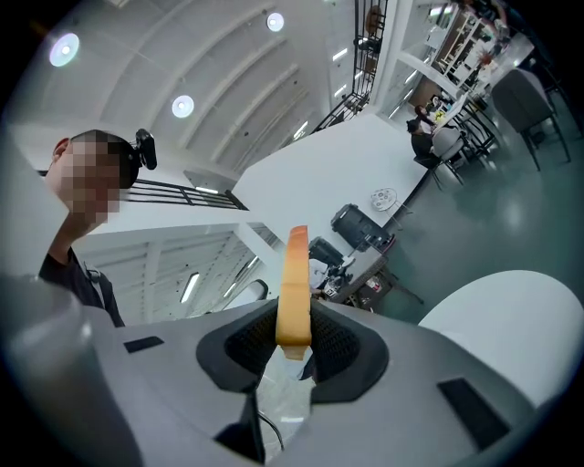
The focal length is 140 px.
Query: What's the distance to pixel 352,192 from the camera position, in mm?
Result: Around 2791 millimetres.
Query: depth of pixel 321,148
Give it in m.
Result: Around 2.915 metres.
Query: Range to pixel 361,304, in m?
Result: Around 1.120 metres.
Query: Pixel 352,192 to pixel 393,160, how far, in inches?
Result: Around 51.9 inches.
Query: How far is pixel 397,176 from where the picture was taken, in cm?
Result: Around 254.4 centimetres.
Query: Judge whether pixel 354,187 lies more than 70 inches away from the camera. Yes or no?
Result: Yes.
